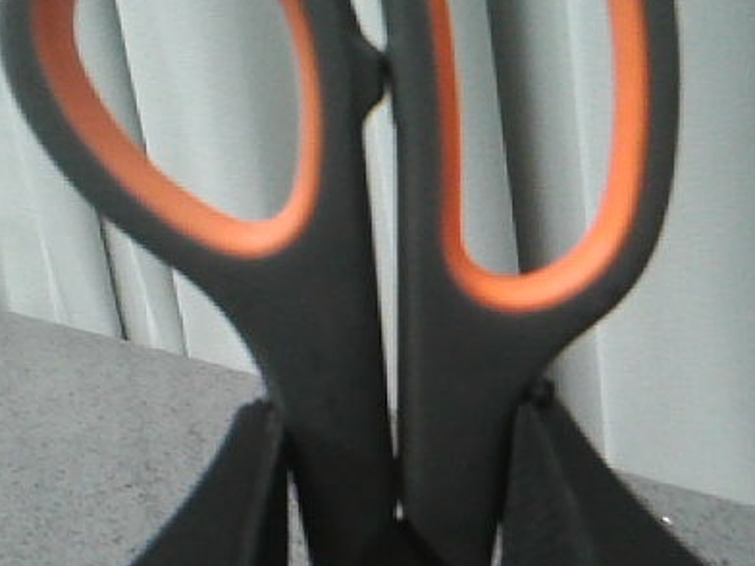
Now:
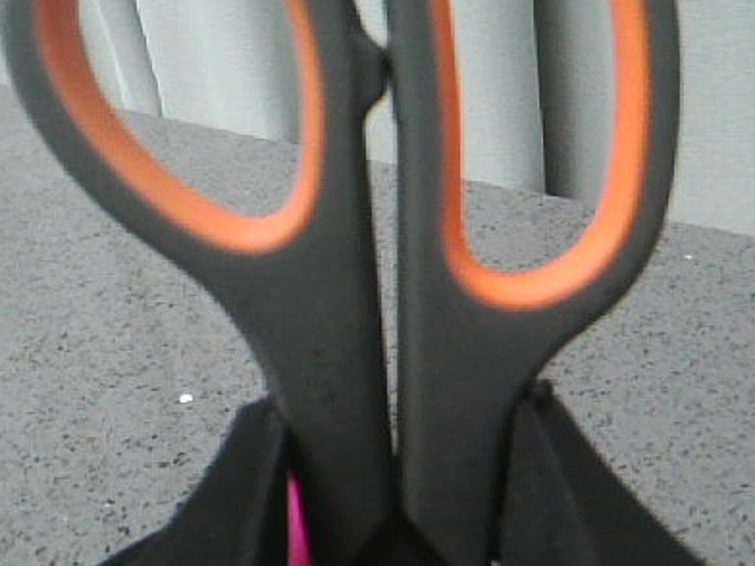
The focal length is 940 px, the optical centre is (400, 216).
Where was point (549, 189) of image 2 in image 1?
hidden
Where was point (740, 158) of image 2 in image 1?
[707, 428]
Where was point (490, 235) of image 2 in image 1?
hidden
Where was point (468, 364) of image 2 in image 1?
moved
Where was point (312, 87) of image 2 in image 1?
moved
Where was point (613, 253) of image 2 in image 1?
moved
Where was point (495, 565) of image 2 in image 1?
moved
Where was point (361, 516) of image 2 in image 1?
moved
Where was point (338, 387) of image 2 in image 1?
moved
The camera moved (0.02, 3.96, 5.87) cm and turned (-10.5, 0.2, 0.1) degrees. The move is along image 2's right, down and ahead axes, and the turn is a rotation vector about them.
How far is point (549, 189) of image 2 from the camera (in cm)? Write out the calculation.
In image 1: hidden, so can't triangulate
Depth ≈ 47.7 cm
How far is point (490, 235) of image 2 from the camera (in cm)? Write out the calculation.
In image 1: hidden, so can't triangulate
Depth ≈ 42.0 cm
